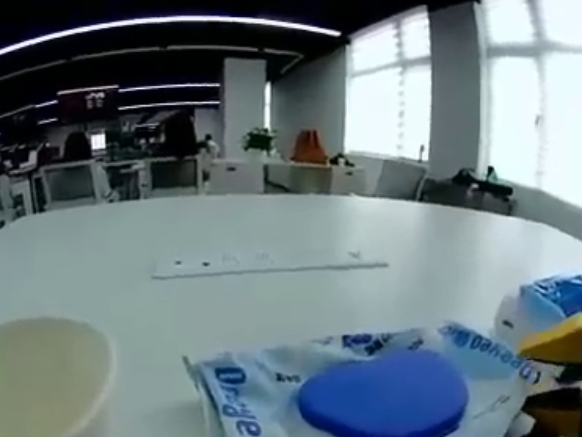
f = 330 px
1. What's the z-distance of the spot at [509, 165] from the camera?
About 2.25 meters from the camera.
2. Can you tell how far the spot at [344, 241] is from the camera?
Looks like 0.54 meters.
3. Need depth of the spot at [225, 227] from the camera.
0.58 meters from the camera.
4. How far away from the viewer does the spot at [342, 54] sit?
I'd estimate 4.63 meters.
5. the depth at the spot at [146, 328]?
Close to 0.24 meters.
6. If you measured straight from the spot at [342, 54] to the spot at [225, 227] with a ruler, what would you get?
Around 4.89 meters, point to point.
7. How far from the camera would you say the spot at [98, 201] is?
Looks like 2.29 meters.
